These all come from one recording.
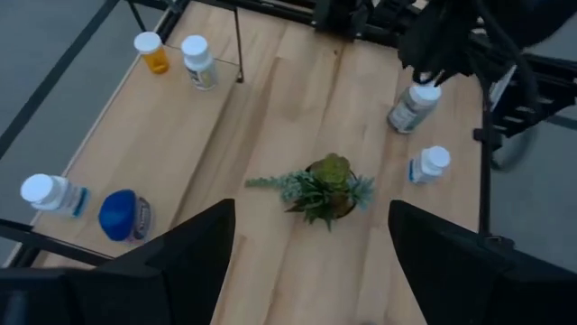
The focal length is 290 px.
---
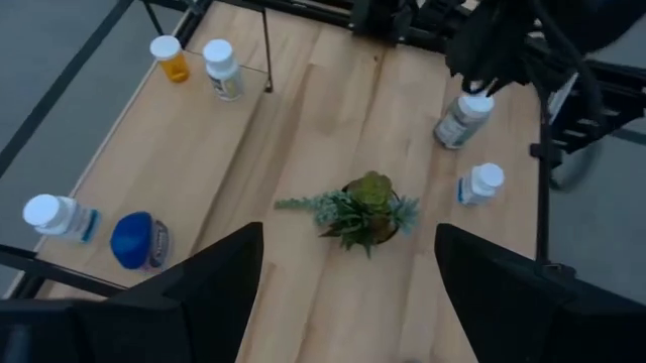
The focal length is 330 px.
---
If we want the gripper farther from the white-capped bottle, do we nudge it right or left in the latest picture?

Right

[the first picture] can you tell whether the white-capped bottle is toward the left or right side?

Left

